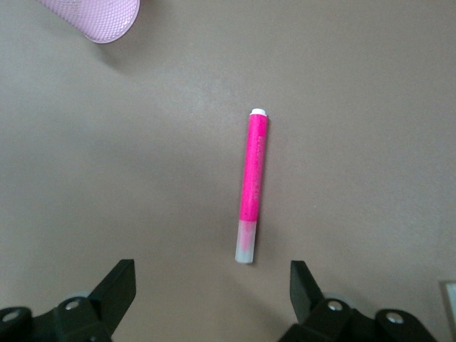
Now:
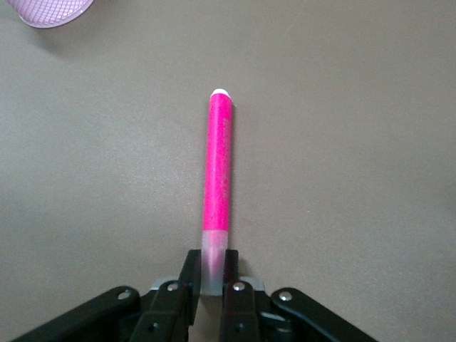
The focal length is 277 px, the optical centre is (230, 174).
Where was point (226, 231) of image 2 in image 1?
[255, 222]
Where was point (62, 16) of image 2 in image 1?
[116, 31]
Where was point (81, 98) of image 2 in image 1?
[143, 110]
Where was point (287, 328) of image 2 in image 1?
on the gripper
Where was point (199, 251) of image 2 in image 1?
[236, 232]
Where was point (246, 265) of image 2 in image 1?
[269, 241]
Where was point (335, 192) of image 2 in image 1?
[339, 192]
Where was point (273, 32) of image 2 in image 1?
[298, 42]
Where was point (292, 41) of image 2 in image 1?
[314, 52]
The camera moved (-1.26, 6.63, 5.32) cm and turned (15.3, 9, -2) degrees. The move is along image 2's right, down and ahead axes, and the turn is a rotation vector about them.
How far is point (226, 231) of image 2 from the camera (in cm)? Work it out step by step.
Match in image 1: (255, 222)
Lens distortion: small
Corrected for the turn = (255, 222) rotated by (-15.3, -9, 2) degrees = (208, 304)
Shift in y = 304 - 231 = 73 px
Pixels from centre = 304 - 174 = 130 px
Depth = (focal length × move down - pixels from centre × move ahead) / shift = (277 × 6.63 - 130 × 5.32) / 73 = (1836.51 - 691.6) / 73 = 1144.91 / 73 = 15.7 cm
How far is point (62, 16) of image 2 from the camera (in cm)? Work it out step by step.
Match in image 1: (116, 31)
Lens distortion: small
Corrected for the turn = (116, 31) rotated by (-15.3, -9, 2) degrees = (79, 104)
Shift in y = 104 - 16 = 88 px
Pixels from centre = 104 - 174 = -70 px
Depth = (focal length × move down - pixels from centre × move ahead) / shift = (277 × 6.63 - (-70) × 5.32) / 88 = (1836.51 - (-372.4)) / 88 = 2208.91 / 88 = 25.1 cm
